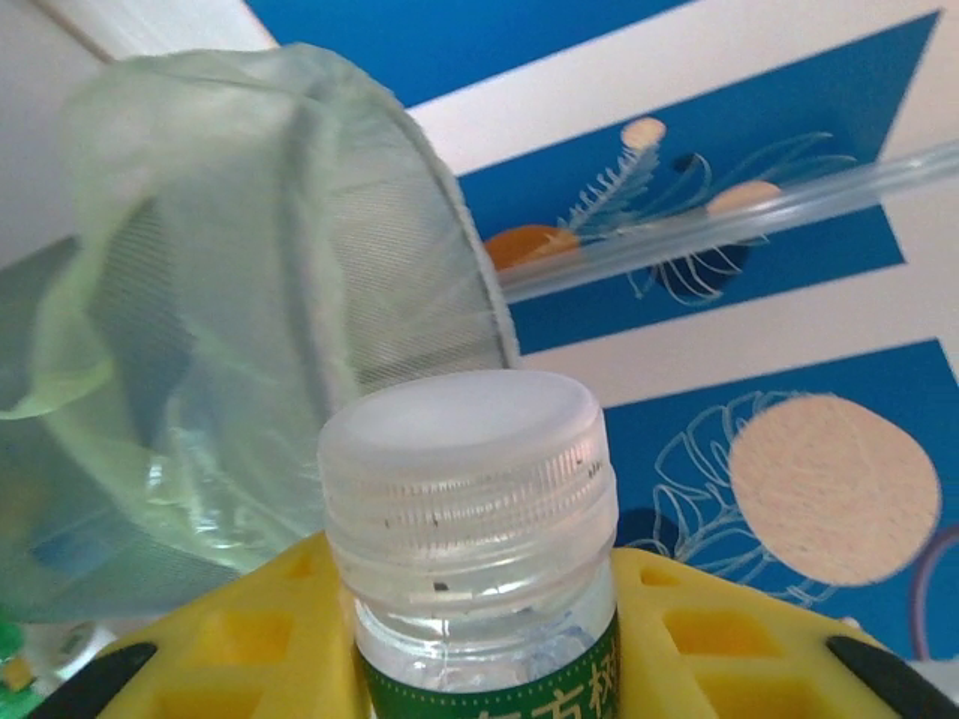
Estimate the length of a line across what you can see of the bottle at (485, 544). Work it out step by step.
True size ≈ 3.8 cm
Endpoints: (331, 546), (611, 543)
Size in the image = √((611 - 331)² + (546 - 543)²) = 280 px
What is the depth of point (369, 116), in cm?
30.0
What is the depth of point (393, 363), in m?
0.439
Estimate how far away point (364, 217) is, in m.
0.385
